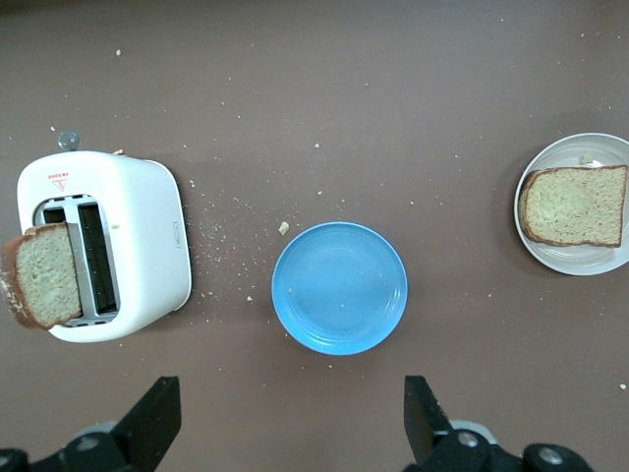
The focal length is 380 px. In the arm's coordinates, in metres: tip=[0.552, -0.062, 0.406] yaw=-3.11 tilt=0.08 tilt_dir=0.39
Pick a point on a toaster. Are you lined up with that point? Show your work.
Toaster: at (119, 202)
Where the gripper would land: (331, 250)
Error right in the picture: about -0.230 m
Error up in the picture: about 0.078 m
Picture right, in the arm's axes = (cos(yaw), sin(yaw)) = (cos(-3.11), sin(-3.11)) = (-1.000, -0.032)
Picture up, in the arm's axes = (-sin(yaw), cos(yaw)) = (0.032, -1.000)
Move = error right * picture right + error up * picture up = -0.230 * (-1.000, -0.032) + 0.078 * (0.032, -1.000) = (0.232, -0.071) m
Goal = tip + move = (0.552, -0.062) + (0.232, -0.071) = (0.784, -0.133) m
Length of the move = sqrt(0.232^2 + (-0.071)^2) = 0.243 m
Lined up (within 0.02 m)? 0.243 >= 0.02, so no
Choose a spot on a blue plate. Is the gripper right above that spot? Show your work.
Blue plate: at (339, 290)
Where the gripper would land: (331, 250)
Error right in the picture: about 0.012 m
Error up in the picture: about -0.061 m
Picture right, in the arm's axes = (cos(yaw), sin(yaw)) = (cos(-3.11), sin(-3.11)) = (-1.000, -0.032)
Picture up, in the arm's axes = (-sin(yaw), cos(yaw)) = (0.032, -1.000)
Move = error right * picture right + error up * picture up = 0.012 * (-1.000, -0.032) + (-0.061) * (0.032, -1.000) = (-0.014, 0.061) m
Goal = tip + move = (0.552, -0.062) + (-0.014, 0.061) = (0.538, -0.001) m
Length of the move = sqrt((-0.014)^2 + 0.061^2) = 0.063 m
Lined up (within 0.02 m)? 0.063 >= 0.02, so no
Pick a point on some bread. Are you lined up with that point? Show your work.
Bread: at (37, 275)
Where the gripper would land: (331, 250)
Error right in the picture: about -0.290 m
Error up in the picture: about 0.006 m (measured parallel to the ground, though from here the point appears below the landing spot)
Picture right, in the arm's axes = (cos(yaw), sin(yaw)) = (cos(-3.11), sin(-3.11)) = (-1.000, -0.032)
Picture up, in the arm's axes = (-sin(yaw), cos(yaw)) = (0.032, -1.000)
Move = error right * picture right + error up * picture up = -0.290 * (-1.000, -0.032) + 0.006 * (0.032, -1.000) = (0.290, 0.003) m
Goal = tip + move = (0.552, -0.062) + (0.290, 0.003) = (0.842, -0.059) m
Length of the move = sqrt(0.290^2 + 0.003^2) = 0.290 m
Lined up (within 0.02 m)? 0.290 >= 0.02, so no
